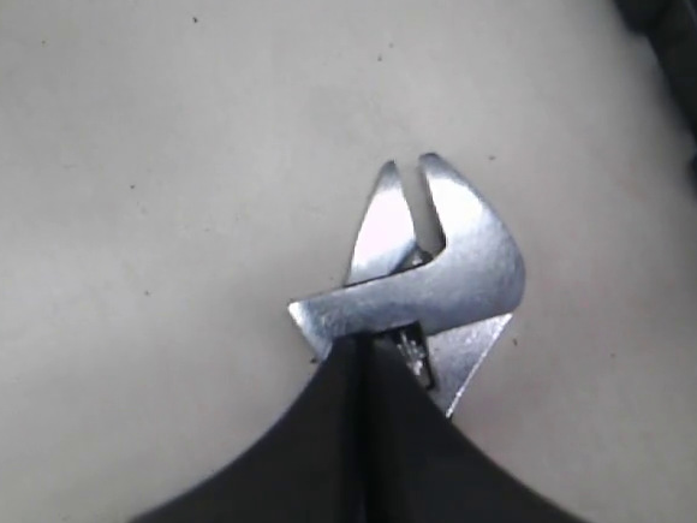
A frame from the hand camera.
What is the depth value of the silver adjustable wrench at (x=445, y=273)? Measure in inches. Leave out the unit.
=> 5.3
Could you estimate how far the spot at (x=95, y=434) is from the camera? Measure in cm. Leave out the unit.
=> 13.4
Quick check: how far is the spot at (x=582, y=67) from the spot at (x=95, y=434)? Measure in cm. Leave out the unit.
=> 13.9
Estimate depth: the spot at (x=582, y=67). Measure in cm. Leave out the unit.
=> 13.8
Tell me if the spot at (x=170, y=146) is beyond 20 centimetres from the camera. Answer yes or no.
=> no
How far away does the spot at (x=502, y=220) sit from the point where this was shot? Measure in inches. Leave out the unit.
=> 5.4
